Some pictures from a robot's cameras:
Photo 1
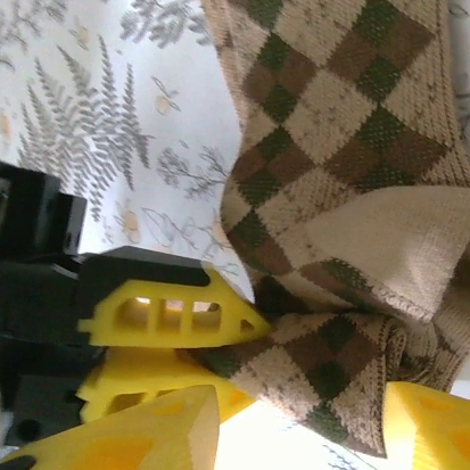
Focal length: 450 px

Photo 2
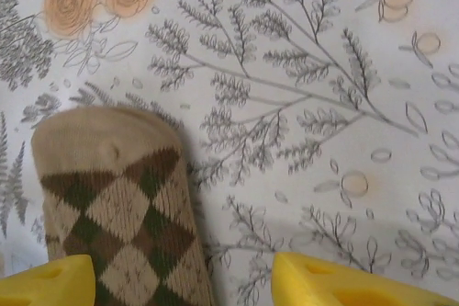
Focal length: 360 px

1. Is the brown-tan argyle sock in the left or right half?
Left.
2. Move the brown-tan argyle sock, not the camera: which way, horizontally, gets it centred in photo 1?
Left.
